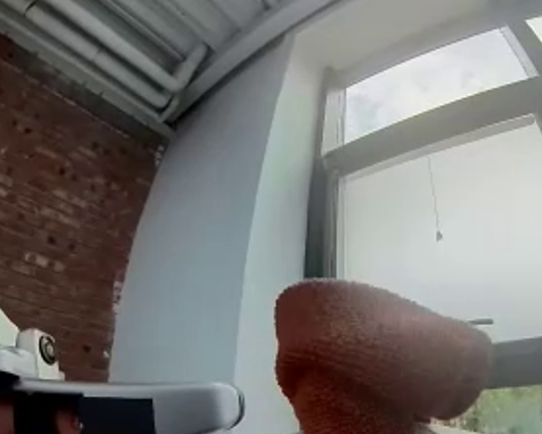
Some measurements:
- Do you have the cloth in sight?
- Yes
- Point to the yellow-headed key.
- Not in this picture
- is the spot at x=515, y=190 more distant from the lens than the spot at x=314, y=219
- No
